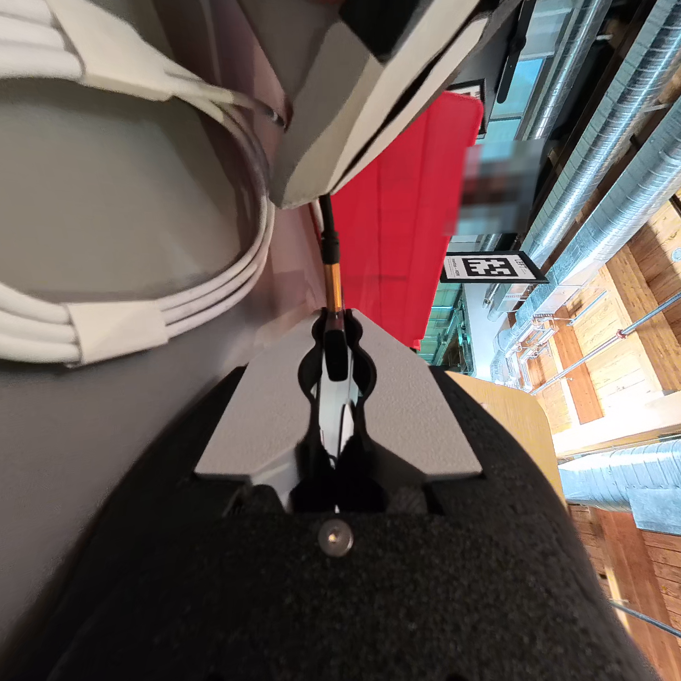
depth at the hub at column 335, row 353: 115 mm
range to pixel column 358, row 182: 199 mm
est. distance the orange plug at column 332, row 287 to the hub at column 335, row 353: 29 mm
